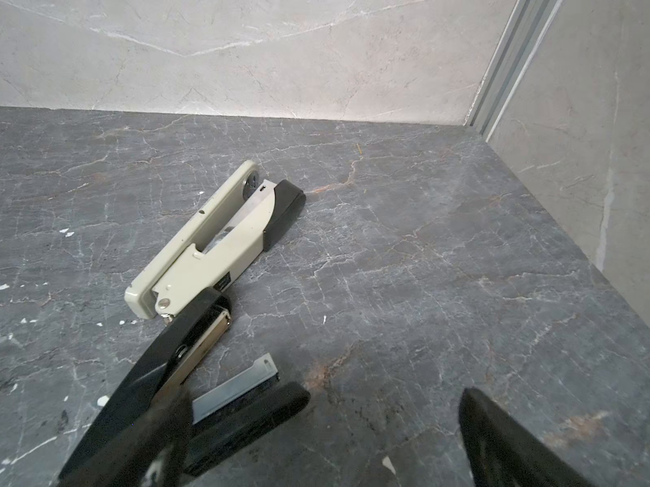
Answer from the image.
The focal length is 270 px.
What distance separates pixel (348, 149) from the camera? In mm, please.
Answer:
~353 mm
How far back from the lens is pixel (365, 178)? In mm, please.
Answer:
~314 mm
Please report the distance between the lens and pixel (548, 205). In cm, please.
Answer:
~35.4 cm
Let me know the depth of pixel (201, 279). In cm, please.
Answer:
~18.2 cm
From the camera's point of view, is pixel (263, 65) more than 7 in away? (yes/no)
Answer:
yes
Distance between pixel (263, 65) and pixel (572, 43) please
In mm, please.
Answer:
~384 mm
